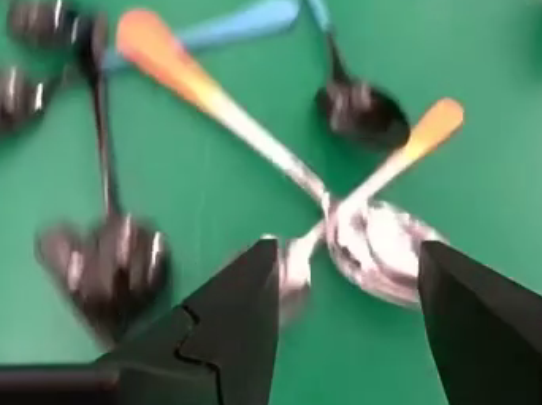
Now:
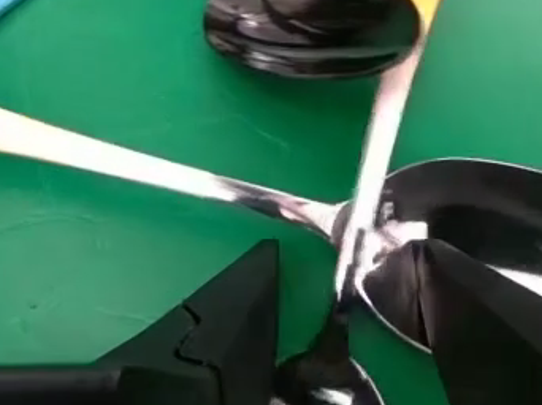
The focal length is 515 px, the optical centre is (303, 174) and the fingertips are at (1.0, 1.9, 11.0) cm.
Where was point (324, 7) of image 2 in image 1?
[372, 114]
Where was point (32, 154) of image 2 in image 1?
[228, 121]
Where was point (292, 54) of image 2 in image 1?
[345, 129]
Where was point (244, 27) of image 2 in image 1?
[335, 107]
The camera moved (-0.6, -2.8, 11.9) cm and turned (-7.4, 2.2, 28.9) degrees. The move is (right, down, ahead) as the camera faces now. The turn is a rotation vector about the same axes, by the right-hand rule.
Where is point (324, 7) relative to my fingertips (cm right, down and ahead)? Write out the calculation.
In image 1: (372, 114)
Lens distortion: small
With the camera's turn undone = (372, 114) rotated by (7.4, -2.2, -28.9) degrees = (299, 26)
Parallax in x = 299 - 324 = -25 px
Pixels from centre = 299 - 303 = -4 px
Depth = (focal length * move right - pixels from centre * move ahead) / parallax = (515 * (-0.6) - (-4) * 11.9) / (-25) = (-309 - (-47.6)) / (-25) = -261.4 / (-25) = 10.5 cm
Right of the camera = (x - centre x) * depth / focal length = (324 - 303) * 10.5 / 515 = 0.4 cm
Down from the camera = (y - centre y) * depth / focal length = (7 - 174) * 10.5 / 515 = -3.4 cm
Offset = (right, down, depth) - fingertips = (0.4, -3.4, 10.5) - (1.0, 1.9, 11.0) = (-0.6, -5.3, -0.5) cm
Would the fingertips close on that exact spot? no
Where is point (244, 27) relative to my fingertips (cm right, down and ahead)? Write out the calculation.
In image 1: (335, 107)
Lens distortion: small, but there's too little parallax to triangulate reliably
Depth by eye: about 11.2 cm
Right of the camera = (x - centre x) * depth / focal length = (244 - 303) * 11.2 / 515 = -1.3 cm
Down from the camera = (y - centre y) * depth / focal length = (27 - 174) * 11.2 / 515 = -3.2 cm
Offset = (right, down, depth) - fingertips = (-1.3, -3.2, 11.2) - (1.0, 1.9, 11.0) = (-2.3, -5.1, 0.2) cm
Would the fingertips close on that exact spot? no
